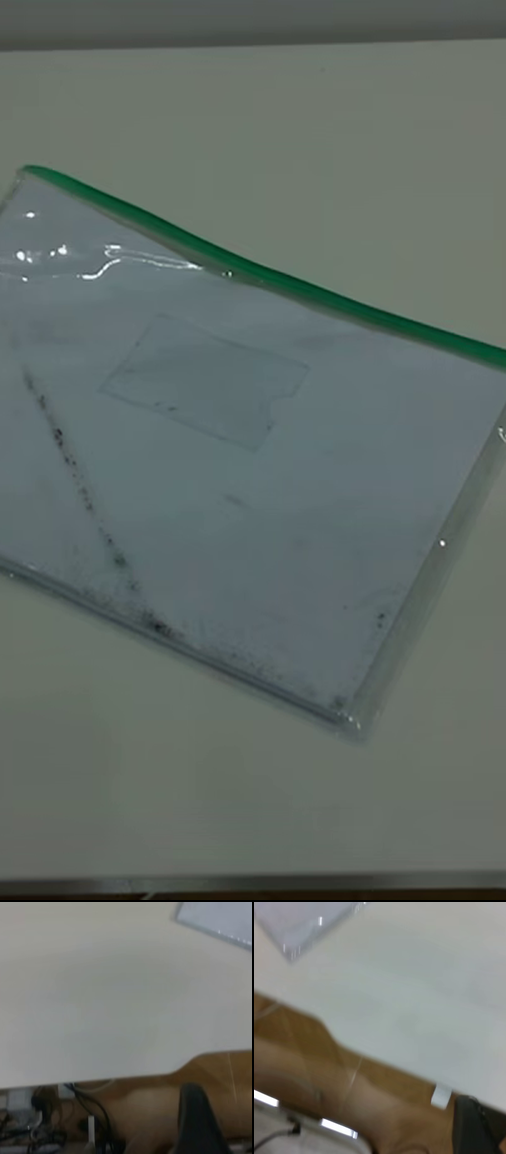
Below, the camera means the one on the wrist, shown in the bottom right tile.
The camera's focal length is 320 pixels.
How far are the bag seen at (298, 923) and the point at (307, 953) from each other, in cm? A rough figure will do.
Approx. 5 cm.

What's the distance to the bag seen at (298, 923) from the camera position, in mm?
Approx. 483 mm.

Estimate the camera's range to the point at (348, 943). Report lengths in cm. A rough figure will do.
Approx. 48 cm.

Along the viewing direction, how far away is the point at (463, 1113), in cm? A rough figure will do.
Approx. 11 cm.

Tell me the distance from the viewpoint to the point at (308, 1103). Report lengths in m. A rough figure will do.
Approx. 1.22 m.

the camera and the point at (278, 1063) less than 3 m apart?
Yes.

